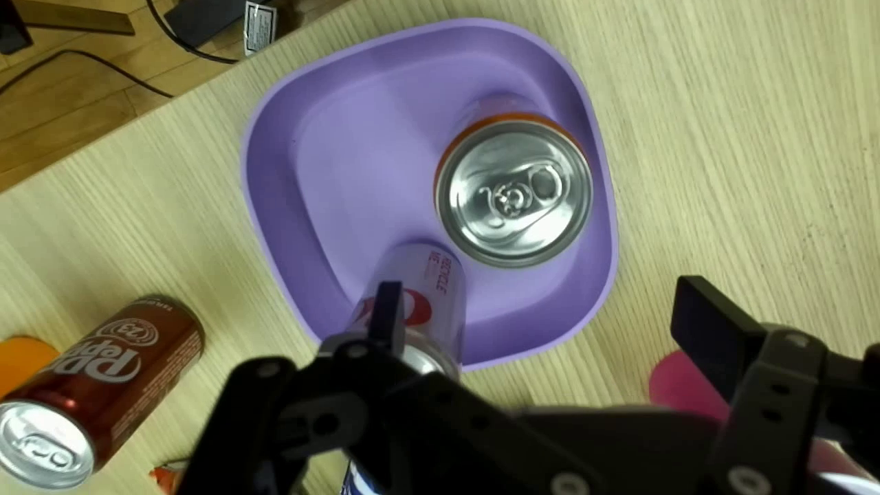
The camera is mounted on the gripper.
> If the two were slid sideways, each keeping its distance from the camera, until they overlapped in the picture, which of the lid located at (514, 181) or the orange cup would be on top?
the lid
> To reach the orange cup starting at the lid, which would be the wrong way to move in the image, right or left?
right
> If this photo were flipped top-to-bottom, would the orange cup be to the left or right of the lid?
left
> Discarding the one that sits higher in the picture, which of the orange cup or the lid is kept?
the orange cup
